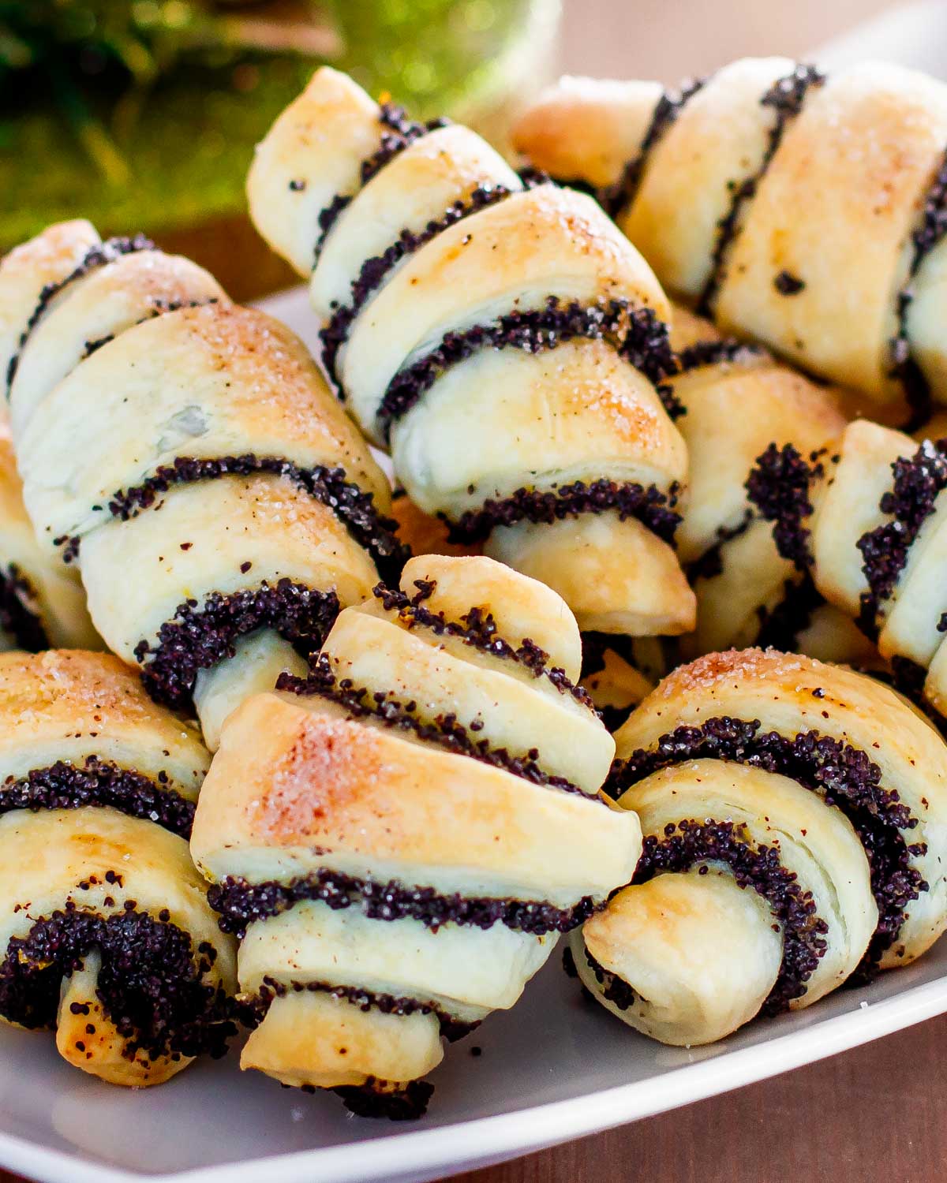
[request] Find the true width of the baked dough spiral located at 489,348.
[reply] 1.4 inches wide.
